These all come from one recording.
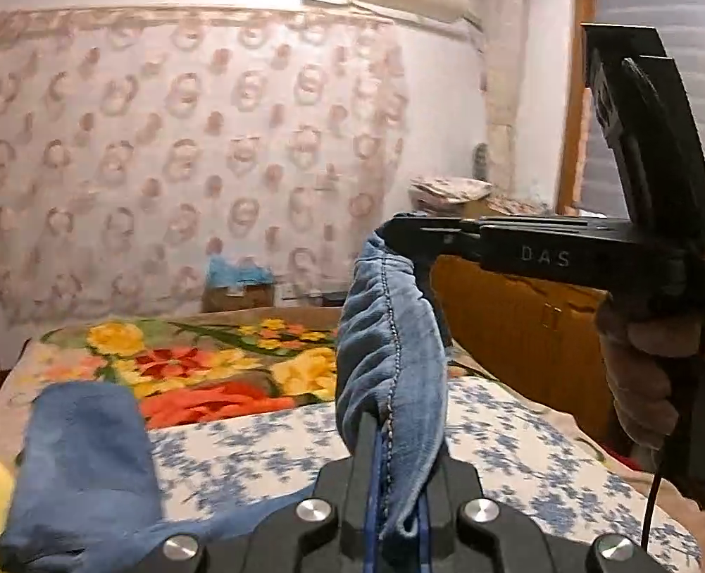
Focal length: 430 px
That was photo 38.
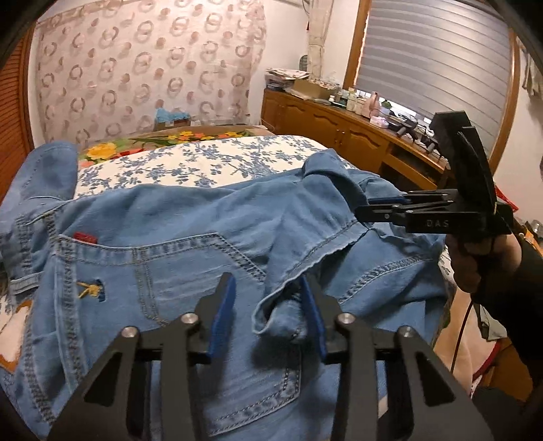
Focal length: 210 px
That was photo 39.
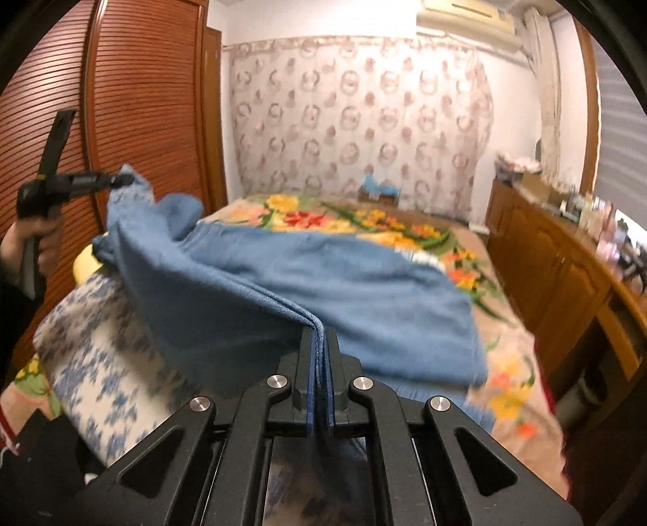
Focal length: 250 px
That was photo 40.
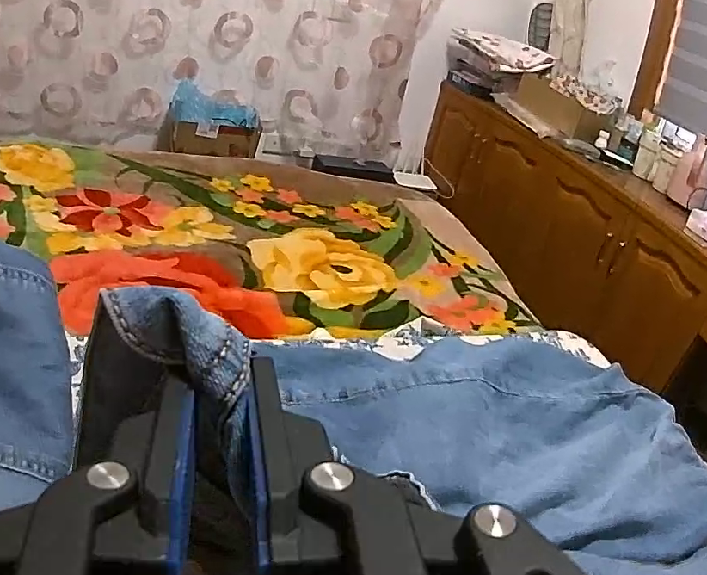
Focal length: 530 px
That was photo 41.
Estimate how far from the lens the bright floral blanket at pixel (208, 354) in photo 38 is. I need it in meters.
1.28
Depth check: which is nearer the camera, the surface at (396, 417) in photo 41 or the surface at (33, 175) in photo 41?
surface at (396, 417) in photo 41
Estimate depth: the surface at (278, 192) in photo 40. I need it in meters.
2.23
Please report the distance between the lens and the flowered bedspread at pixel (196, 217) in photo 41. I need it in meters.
1.10
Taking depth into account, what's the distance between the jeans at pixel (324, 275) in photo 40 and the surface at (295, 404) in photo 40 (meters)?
0.26
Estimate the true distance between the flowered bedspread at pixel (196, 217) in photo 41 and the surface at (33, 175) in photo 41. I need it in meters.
0.39
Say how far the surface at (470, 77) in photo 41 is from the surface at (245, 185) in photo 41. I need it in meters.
1.29
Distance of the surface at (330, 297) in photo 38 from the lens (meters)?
2.36
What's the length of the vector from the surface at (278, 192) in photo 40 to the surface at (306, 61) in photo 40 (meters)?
1.26
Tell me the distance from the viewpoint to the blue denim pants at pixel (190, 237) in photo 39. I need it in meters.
0.15
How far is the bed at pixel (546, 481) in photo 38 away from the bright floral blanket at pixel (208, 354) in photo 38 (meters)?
1.07
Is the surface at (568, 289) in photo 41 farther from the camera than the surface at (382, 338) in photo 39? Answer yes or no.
Yes.
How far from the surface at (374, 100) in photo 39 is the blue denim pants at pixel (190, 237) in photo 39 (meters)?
1.70
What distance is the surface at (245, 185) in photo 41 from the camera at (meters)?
1.29
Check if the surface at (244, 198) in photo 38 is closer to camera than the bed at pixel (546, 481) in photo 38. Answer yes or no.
No.
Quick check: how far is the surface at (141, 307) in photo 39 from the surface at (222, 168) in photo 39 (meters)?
0.25
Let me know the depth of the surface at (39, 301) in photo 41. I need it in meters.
0.29
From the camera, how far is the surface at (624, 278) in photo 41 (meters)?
1.42
